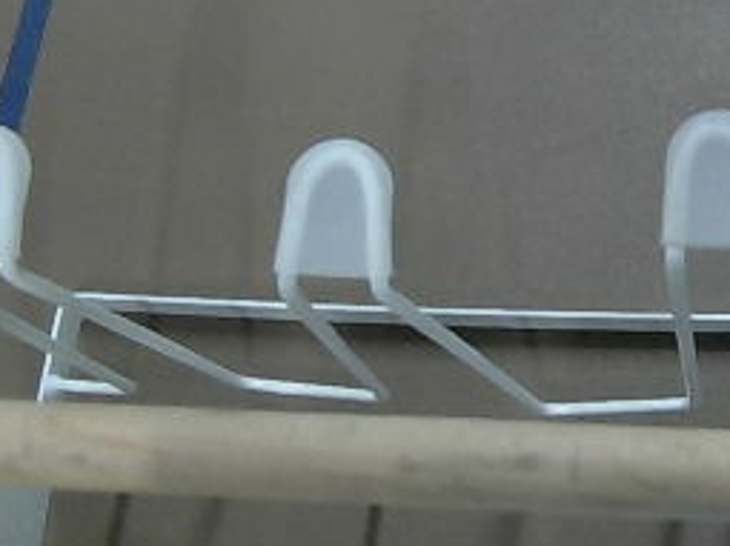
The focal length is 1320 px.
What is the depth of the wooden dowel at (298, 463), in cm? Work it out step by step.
Physical size ≈ 1.3 cm
Edge pixels: (297, 502), (301, 416)
Size in the image = √((301 - 297)² + (502 - 416)²) = 86 px
Depth = focal length · physical size / size in the image = 1320 · 1.3 / 86 = 20.0 cm
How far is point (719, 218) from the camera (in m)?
0.228
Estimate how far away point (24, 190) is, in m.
0.240
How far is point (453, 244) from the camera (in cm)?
39.7
